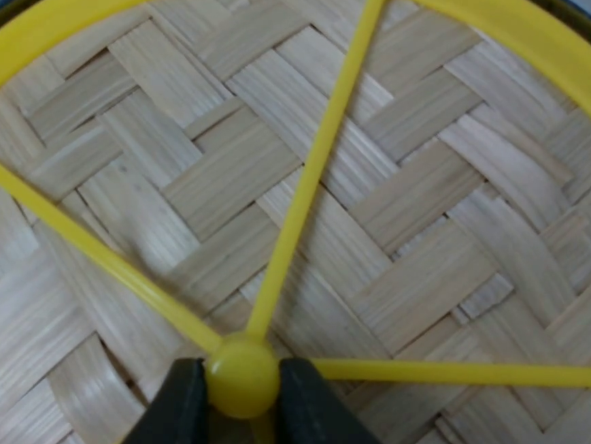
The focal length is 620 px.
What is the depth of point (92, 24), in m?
0.165
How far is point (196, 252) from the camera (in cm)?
13.3
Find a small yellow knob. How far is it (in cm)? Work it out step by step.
Pixel: (241, 367)
Edge pixels: (242, 333), (242, 418)
Size in the image = 418 − 333 = 85 px
Real size ≈ 1.5 cm
Depth = focal length × real size / size in the image = 620 × 1.5 / 85 = 10.9 cm
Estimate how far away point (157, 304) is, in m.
0.126
